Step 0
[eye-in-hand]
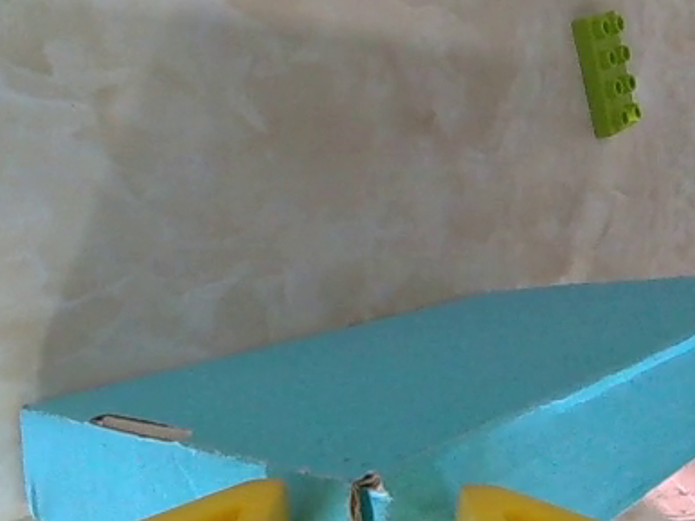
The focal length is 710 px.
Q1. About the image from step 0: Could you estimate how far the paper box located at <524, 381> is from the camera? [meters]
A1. 0.131

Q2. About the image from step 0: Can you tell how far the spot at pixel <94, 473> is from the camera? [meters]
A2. 0.146

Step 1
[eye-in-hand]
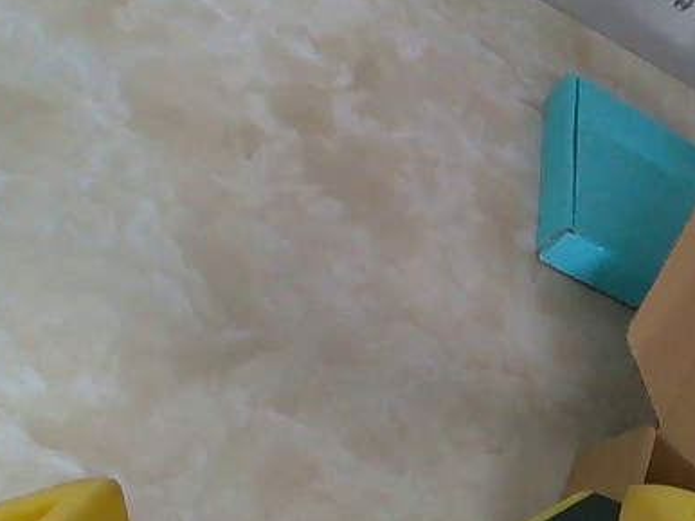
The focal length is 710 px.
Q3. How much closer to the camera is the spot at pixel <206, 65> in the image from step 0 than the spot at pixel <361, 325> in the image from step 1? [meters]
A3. 0.118

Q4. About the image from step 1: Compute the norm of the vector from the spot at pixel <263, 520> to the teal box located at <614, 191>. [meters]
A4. 0.283

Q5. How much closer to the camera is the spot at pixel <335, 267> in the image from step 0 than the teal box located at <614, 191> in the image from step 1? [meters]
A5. 0.172

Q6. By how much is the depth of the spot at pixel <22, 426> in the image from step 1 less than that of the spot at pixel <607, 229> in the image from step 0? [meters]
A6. 0.125

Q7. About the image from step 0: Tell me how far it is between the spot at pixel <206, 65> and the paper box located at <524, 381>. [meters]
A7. 0.147

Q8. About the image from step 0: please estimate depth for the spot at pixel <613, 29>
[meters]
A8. 0.370

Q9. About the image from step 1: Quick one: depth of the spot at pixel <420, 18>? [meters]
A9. 0.458

